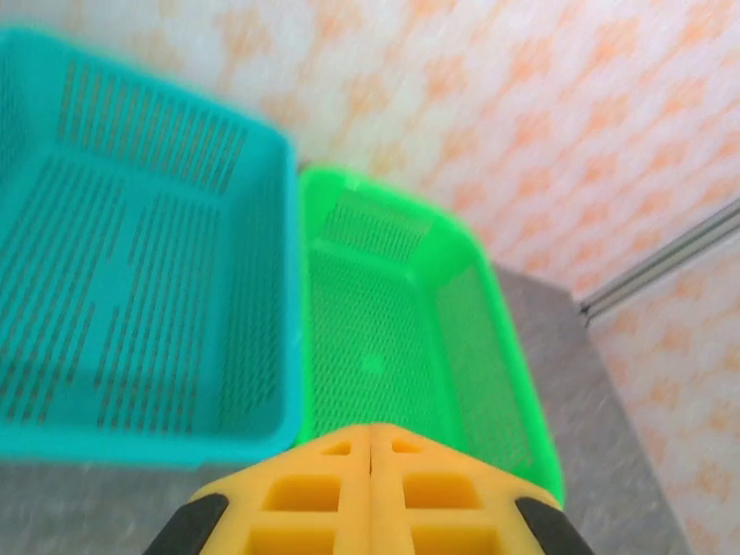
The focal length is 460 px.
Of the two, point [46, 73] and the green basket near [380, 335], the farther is the green basket near [380, 335].
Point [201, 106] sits 17.7 inches from the camera.
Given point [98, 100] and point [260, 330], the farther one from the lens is point [98, 100].
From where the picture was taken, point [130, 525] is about 12.0 inches away.
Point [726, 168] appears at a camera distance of 26.2 inches.
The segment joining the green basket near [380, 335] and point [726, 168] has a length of 22.9 inches.
